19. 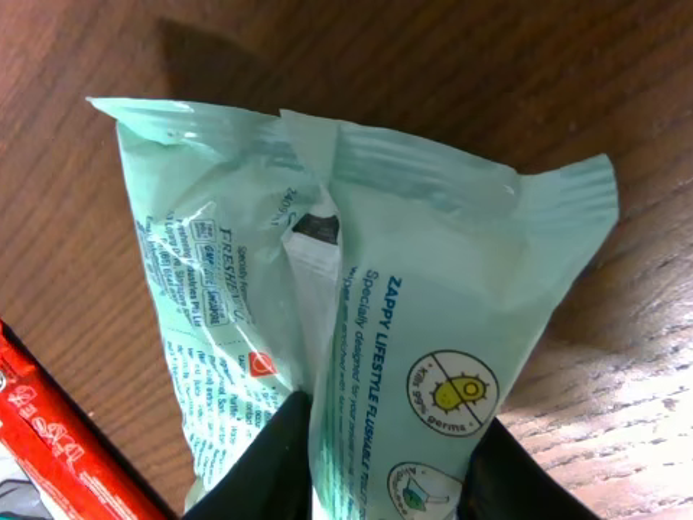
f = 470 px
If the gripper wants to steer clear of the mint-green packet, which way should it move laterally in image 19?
Left
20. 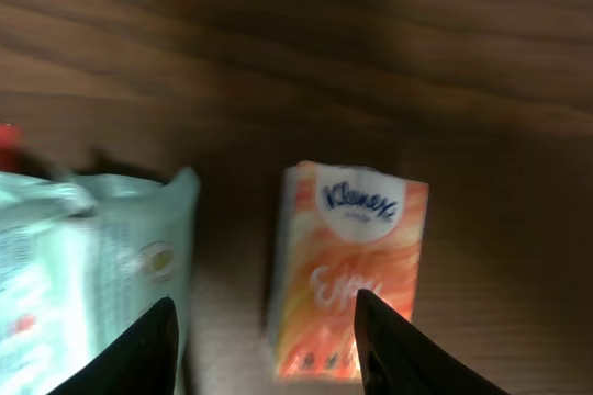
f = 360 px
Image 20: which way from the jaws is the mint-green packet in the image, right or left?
Left
